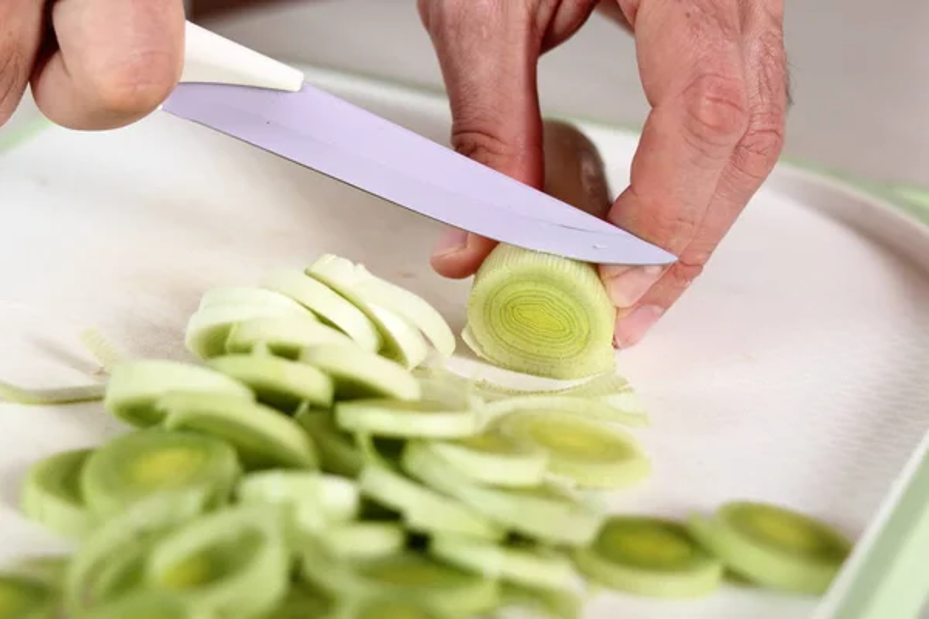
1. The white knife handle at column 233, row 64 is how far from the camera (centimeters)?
Approximately 41.9 cm.
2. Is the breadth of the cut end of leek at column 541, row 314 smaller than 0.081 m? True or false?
True.
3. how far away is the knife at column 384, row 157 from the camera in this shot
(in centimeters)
Approximately 43.6 cm.
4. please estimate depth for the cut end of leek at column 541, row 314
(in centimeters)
Approximately 44.2 cm.
